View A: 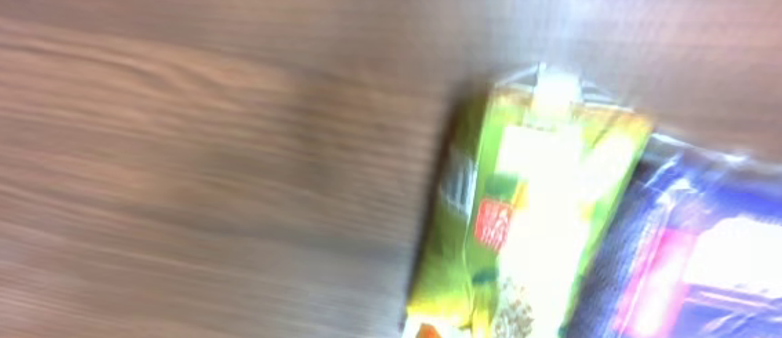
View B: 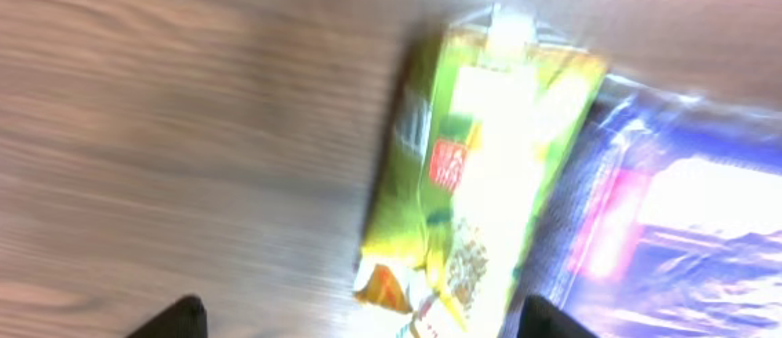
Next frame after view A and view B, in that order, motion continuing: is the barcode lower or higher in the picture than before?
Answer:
higher
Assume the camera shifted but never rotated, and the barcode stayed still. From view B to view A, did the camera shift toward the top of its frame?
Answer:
yes
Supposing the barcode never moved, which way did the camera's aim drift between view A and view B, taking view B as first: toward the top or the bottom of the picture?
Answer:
the top
